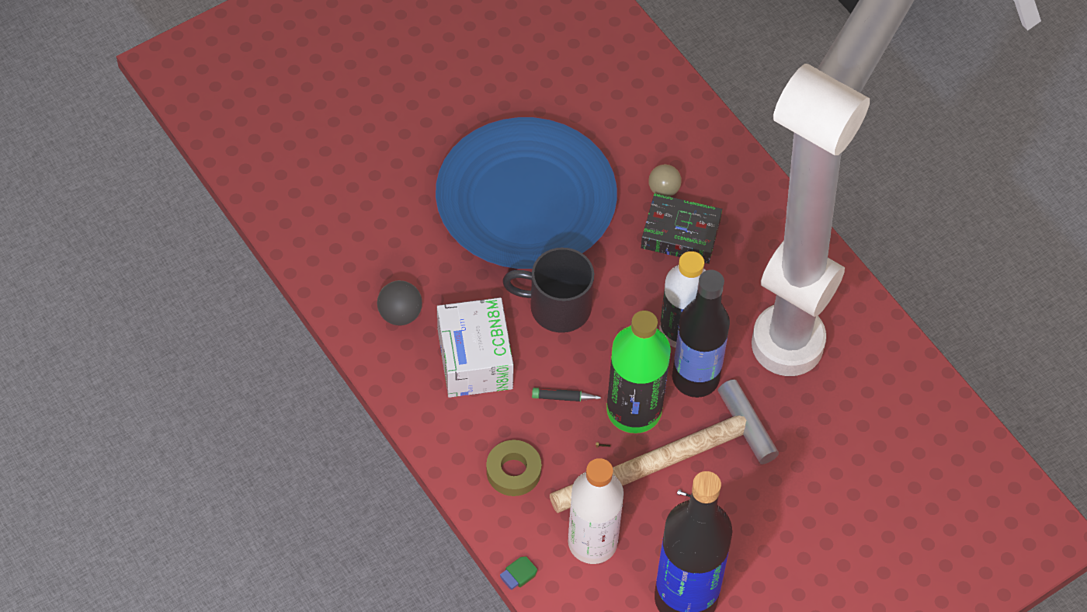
Question: Please report the distance between the lens and the bottle at pixel (702, 339). [metres] Reply in plain English.
Answer: Relative to the camera, the bottle at pixel (702, 339) sits at a depth of 2.83 m.

Question: Range to the spot at (588, 313)? [metres] Reply in plain English.
Answer: The depth of the spot at (588, 313) is 3.00 m.

Question: How far back from the lens is the box at pixel (681, 227)? [metres] Reply in plain English.
Answer: The estimated depth of the box at pixel (681, 227) from the camera is 3.05 m.

Question: Using depth, how far is the bottle at pixel (702, 339) from the spot at (781, 164)? [metres] Reply in plain English.
Answer: A straight line from the bottle at pixel (702, 339) to the spot at (781, 164) would be 1.15 m long.

Question: In this picture, how far from the camera is the spot at (757, 127)? [metres] Reply in plain English.
Answer: Judging by eye, the spot at (757, 127) is 3.96 m from the camera.

